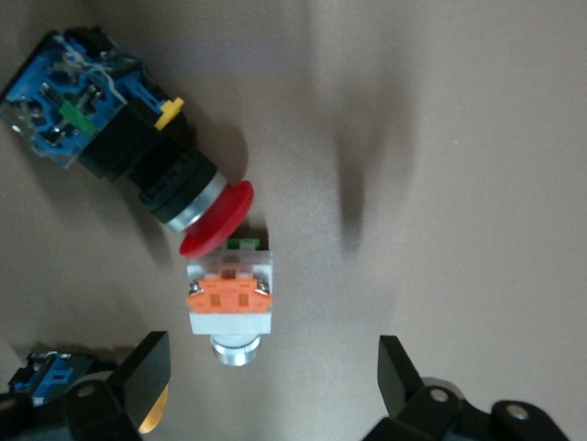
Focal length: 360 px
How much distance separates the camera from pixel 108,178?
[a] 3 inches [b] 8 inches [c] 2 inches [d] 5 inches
[d]
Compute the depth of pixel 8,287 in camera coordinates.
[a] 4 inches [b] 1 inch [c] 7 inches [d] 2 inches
[c]
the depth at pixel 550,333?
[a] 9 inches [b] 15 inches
[a]
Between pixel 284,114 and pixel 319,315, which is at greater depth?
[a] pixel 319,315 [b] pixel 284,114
[a]
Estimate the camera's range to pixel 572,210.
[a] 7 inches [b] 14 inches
[a]
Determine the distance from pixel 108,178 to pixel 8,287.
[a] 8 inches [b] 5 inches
[b]
